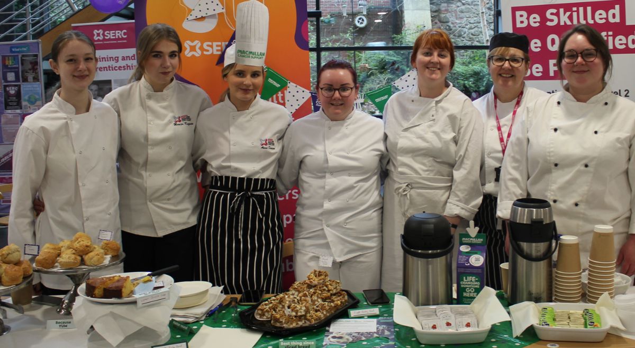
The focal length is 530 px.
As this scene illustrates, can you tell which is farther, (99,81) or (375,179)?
(99,81)

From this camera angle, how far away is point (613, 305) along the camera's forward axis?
5.14ft

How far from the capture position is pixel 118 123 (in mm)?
2555

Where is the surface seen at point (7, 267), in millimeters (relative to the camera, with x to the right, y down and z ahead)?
(-969, 292, 1643)

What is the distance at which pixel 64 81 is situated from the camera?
2.34 m

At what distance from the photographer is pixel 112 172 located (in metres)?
2.46

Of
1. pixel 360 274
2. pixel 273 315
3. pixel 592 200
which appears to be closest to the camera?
pixel 273 315

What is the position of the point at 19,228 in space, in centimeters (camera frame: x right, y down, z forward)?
(-126, 23, 222)

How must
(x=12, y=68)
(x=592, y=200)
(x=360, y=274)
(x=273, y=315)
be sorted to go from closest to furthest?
(x=273, y=315) → (x=592, y=200) → (x=360, y=274) → (x=12, y=68)

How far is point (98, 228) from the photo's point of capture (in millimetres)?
2391

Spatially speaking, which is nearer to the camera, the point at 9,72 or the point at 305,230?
the point at 305,230

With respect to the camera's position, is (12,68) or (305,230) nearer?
(305,230)

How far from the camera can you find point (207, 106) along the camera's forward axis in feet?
9.14

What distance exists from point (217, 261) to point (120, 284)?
104cm

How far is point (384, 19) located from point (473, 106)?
2768 millimetres

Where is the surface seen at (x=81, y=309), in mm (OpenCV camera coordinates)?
(-681, 391, 1517)

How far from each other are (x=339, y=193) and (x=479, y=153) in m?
0.69

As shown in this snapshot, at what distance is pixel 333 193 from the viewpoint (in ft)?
8.18

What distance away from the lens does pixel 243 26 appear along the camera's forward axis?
2652 mm

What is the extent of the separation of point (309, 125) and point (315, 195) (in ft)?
1.18

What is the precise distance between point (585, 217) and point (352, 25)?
3.41 metres

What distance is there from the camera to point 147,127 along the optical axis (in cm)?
256

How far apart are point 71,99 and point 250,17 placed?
36.9 inches
